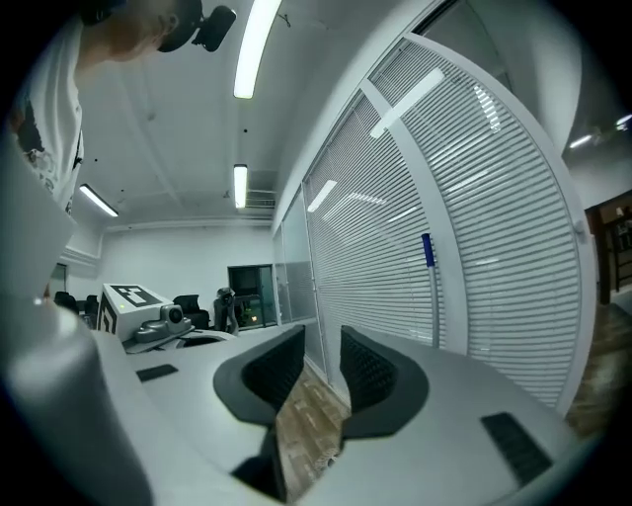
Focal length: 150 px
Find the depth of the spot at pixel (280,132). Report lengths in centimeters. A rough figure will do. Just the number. 230
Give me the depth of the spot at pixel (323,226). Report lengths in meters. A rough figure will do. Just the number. 1.40
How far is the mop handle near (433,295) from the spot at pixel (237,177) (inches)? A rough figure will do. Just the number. 111
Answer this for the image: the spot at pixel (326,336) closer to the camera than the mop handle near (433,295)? Nope
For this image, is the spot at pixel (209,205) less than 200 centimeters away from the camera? Nope
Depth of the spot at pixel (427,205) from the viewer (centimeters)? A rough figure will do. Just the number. 53
